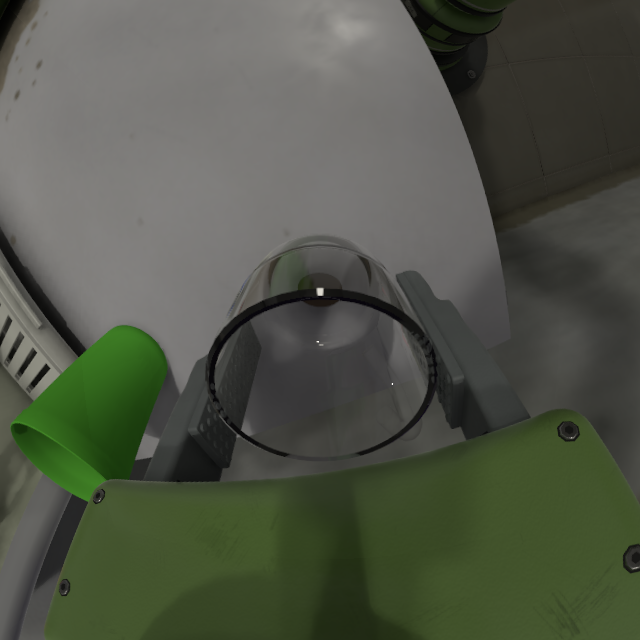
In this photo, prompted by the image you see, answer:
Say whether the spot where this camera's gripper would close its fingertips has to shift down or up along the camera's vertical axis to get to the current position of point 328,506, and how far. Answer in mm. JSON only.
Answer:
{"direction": "down", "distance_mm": 34}

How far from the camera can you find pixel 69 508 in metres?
0.292

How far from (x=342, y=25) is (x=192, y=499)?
0.186m

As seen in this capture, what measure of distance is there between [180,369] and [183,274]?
0.076 metres

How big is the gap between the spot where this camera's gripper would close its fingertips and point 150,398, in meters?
0.122

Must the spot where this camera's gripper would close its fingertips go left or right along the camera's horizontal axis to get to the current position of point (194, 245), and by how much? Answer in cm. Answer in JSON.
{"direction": "left", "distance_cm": 7.2}

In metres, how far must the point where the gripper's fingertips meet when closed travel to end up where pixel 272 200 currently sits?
0.061

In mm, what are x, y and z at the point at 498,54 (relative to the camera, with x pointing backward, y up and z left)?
(-568, 821, -552)

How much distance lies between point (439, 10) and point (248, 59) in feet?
1.850

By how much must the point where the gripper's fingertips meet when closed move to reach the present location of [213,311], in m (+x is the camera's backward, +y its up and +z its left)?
(-0.034, 0.000, 0.067)

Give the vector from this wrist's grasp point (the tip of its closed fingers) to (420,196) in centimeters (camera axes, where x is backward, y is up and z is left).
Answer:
(0.2, 5.9, -5.1)

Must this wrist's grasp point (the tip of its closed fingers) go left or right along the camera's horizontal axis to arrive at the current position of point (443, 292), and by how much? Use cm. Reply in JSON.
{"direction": "right", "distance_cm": 7.3}

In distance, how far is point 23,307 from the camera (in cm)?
14.3

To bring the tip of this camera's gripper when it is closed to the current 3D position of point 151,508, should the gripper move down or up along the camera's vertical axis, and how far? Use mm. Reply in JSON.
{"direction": "down", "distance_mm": 42}

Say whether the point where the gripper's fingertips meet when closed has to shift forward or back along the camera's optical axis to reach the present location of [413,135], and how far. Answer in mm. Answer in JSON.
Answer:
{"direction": "back", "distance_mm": 18}

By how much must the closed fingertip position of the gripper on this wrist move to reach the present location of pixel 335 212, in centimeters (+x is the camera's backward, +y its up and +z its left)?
(-0.4, 5.0, -0.7)

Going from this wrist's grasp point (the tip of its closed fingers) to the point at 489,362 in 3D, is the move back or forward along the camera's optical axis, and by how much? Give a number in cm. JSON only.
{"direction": "back", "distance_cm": 7.6}

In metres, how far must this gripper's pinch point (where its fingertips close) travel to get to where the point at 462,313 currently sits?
0.096

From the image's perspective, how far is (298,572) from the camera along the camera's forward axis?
32 mm

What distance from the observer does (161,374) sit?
187 millimetres
